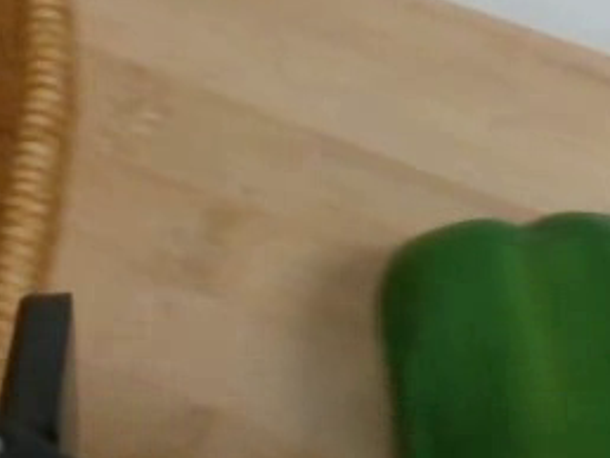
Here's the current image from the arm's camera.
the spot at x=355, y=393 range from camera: 0.325 meters
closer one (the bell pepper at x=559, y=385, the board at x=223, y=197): the bell pepper
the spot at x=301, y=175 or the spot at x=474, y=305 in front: the spot at x=474, y=305
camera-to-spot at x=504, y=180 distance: 0.343 meters
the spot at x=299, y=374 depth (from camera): 0.327 meters
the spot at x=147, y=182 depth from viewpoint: 0.342 meters
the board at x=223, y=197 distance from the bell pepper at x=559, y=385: 0.101 meters
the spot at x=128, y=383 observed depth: 0.325 meters
